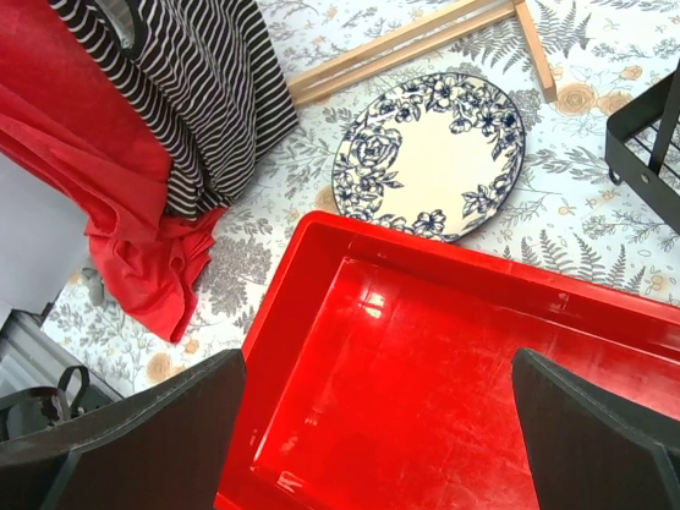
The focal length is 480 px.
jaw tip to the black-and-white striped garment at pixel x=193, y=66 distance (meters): 0.390
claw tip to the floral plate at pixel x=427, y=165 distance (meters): 0.420
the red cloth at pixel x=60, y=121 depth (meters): 0.426
